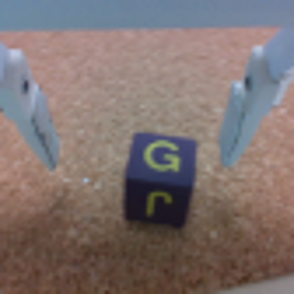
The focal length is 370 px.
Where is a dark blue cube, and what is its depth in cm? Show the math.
Pixel: (162, 176)
Endpoints: (153, 222), (165, 139)
Size in pixels = sqrt((165 - 153)^2 + (222 - 139)^2) = 84 px
Real size: about 4.5 cm
Depth = focal length * real size / size in pixels = 370 * 4.5 / 84 = 19.8 cm
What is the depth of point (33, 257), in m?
0.18
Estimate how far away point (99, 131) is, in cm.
25.0
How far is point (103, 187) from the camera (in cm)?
21.6
